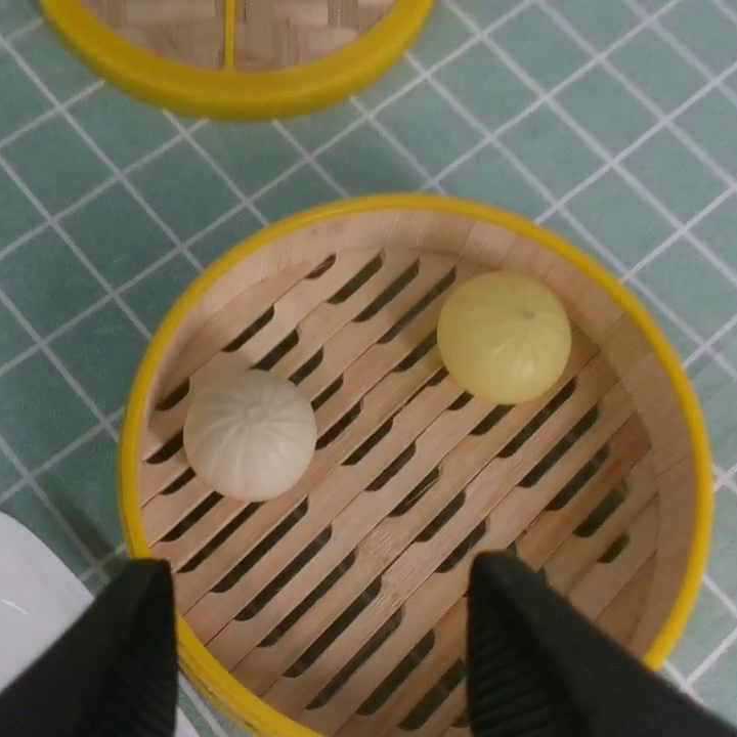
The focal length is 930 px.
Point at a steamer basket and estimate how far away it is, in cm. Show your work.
Location: (563, 477)
Endpoints: (121, 466), (709, 466)
Size in the image = 709 - 121 = 588 px
Real size ≈ 22.3 cm
Distance from the camera = focal length * real size / size in the image = 930 * 22.3 / 588 = 35.3 cm
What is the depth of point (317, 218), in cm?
38.3
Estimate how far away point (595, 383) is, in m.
0.40
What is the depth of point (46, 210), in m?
0.45
